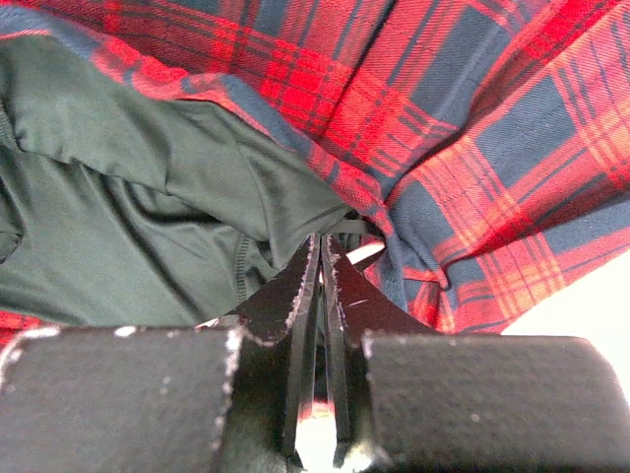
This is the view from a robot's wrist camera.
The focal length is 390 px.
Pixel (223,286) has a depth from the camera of two hundred fifty-two millimetres.
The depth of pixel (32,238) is two hundred thirty-one millimetres.
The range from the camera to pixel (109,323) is two hundred seventy-two millimetres.
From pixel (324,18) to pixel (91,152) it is one hundred thirty-nine millimetres.
